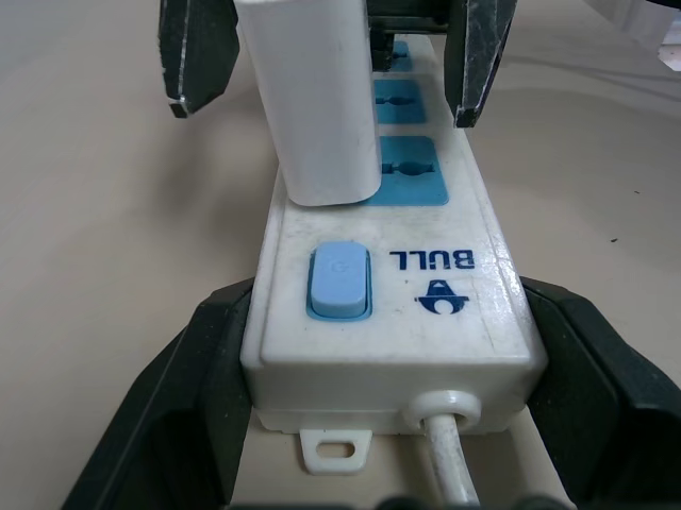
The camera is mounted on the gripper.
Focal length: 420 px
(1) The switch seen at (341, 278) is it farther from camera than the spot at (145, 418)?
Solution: yes
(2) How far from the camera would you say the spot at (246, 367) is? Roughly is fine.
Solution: ~8cm
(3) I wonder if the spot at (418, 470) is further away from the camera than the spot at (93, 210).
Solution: no
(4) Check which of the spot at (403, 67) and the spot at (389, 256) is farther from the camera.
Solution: the spot at (403, 67)
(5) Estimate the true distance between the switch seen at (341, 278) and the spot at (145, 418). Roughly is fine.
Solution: ~4cm
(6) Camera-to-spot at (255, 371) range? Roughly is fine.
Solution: ~8cm
